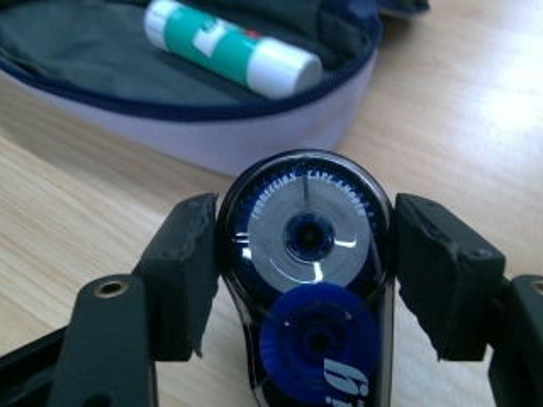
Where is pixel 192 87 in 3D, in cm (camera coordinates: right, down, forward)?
(-4.0, -5.9, 18.8)

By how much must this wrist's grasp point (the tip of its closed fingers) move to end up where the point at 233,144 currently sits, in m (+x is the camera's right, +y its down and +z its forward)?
(-0.024, -0.030, 0.024)

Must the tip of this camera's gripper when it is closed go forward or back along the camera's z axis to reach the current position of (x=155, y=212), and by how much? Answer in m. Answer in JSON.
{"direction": "forward", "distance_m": 0.044}

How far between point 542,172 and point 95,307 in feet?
0.590

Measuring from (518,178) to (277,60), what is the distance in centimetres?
11.7

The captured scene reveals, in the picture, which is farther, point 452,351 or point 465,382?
point 465,382

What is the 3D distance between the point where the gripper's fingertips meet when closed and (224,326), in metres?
0.046

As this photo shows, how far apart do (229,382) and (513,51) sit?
0.746 feet

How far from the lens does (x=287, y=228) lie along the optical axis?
3.58 inches

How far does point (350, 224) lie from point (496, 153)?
115 millimetres

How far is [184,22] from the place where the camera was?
183 millimetres

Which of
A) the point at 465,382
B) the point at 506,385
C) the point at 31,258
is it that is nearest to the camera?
the point at 506,385

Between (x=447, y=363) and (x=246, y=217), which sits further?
(x=447, y=363)

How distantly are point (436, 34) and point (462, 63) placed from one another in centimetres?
3.0

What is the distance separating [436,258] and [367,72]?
102mm

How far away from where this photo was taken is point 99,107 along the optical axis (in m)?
0.138

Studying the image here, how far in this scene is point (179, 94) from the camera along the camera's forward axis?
0.184m

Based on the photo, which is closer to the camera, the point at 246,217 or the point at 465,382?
the point at 246,217

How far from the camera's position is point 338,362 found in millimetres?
84

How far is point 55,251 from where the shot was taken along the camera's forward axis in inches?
5.83

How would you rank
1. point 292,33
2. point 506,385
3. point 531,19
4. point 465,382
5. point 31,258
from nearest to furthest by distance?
point 506,385, point 465,382, point 31,258, point 292,33, point 531,19

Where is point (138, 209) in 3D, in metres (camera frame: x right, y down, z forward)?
(-0.057, 0.003, 0.158)

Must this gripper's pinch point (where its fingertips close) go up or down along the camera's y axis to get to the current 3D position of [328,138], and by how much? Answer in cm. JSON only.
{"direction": "up", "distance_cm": 3.5}

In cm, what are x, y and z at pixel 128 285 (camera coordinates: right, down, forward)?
(-2.6, 1.5, 6.7)

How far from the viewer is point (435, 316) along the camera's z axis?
0.251ft

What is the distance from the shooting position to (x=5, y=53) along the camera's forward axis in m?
0.184

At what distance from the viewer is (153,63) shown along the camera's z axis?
0.197 meters
